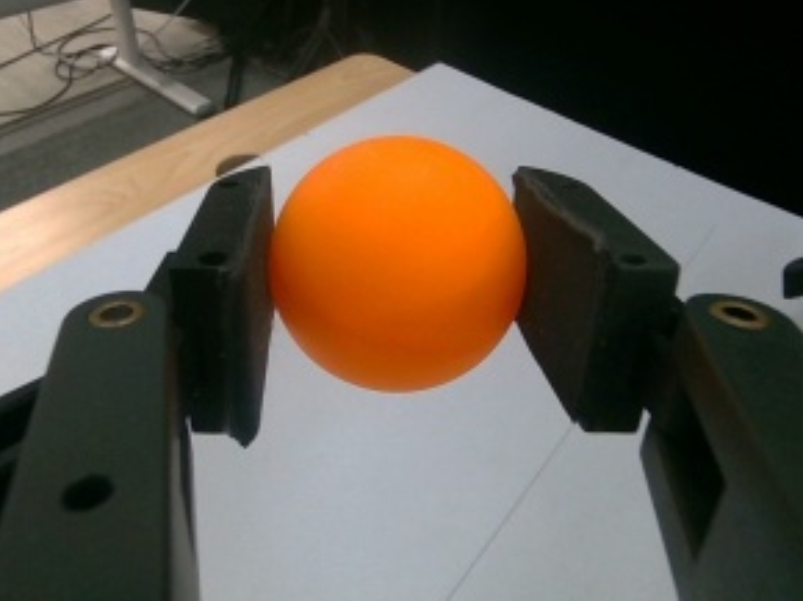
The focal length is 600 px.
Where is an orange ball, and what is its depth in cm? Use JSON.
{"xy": [397, 250], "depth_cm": 9.7}
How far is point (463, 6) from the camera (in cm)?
142.7
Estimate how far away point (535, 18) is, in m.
1.30
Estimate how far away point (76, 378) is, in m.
0.07
